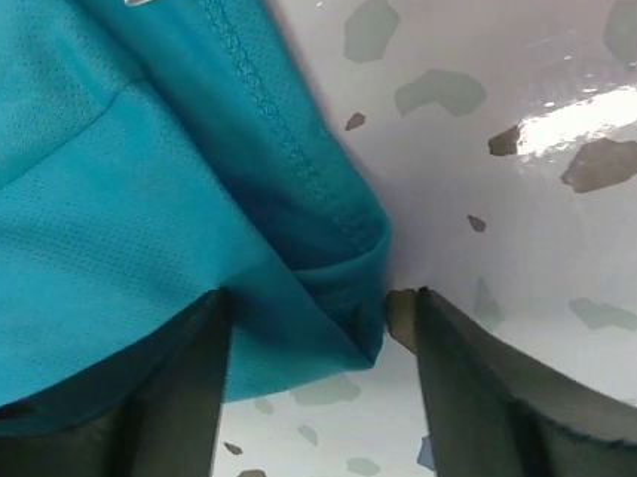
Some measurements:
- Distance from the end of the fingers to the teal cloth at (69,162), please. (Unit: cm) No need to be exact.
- 7 cm
